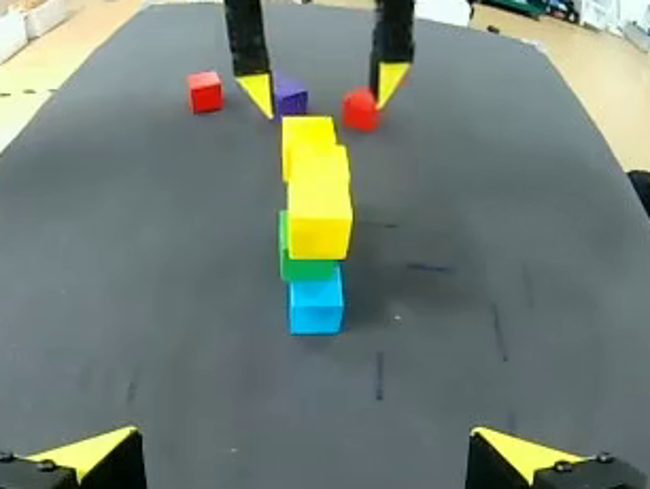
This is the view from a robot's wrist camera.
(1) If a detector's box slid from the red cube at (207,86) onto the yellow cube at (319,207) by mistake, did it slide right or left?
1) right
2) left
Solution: 1) right
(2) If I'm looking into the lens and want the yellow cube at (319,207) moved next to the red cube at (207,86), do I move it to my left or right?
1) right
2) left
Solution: 1) right
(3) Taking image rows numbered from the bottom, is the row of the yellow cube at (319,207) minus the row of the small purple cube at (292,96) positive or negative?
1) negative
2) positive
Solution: 1) negative
